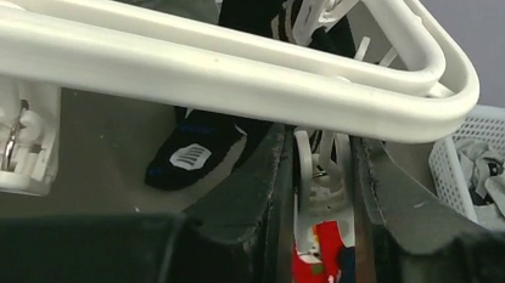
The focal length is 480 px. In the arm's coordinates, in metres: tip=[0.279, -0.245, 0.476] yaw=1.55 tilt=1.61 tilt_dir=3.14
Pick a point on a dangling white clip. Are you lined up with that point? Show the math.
Dangling white clip: pixel (323, 175)
Spot straight below the gripper: (325, 133)
Offset right in the picture ≈ 0.000 m
Offset up in the picture ≈ -0.013 m
Picture right, in the arm's axes = (cos(yaw), sin(yaw)) = (cos(1.55), sin(1.55)) = (0.021, 1.000)
Picture up, in the arm's axes = (-sin(yaw), cos(yaw)) = (-1.000, 0.021)
Move = offset right * picture right + offset up * picture up = 0.000 * (0.021, 1.000) + (-0.013) * (-1.000, 0.021) = (0.013, 0.000) m
Target = tip + move = (0.279, -0.245) + (0.013, 0.000) = (0.292, -0.245) m
Distance to move = sqrt(0.013^2 + 0.000^2) = 0.013 m
Lined up (within 0.02 m)? 0.013 < 0.02, so yes
